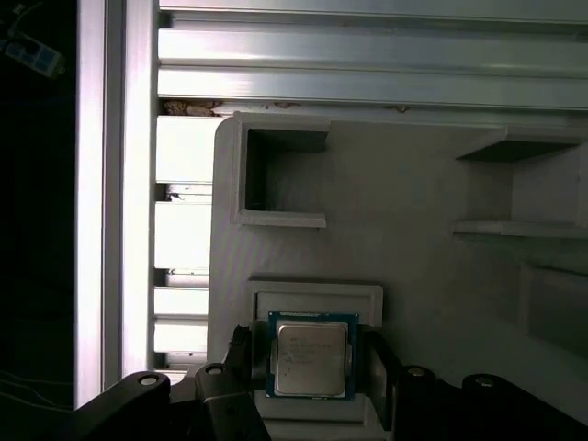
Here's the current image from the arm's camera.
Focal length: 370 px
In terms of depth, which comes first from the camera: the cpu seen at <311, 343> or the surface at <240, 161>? The surface at <240, 161>
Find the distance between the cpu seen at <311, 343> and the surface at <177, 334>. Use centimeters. Approx. 6.6 centimetres
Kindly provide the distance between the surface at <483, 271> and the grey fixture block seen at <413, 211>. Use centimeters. Approx. 4.2 centimetres
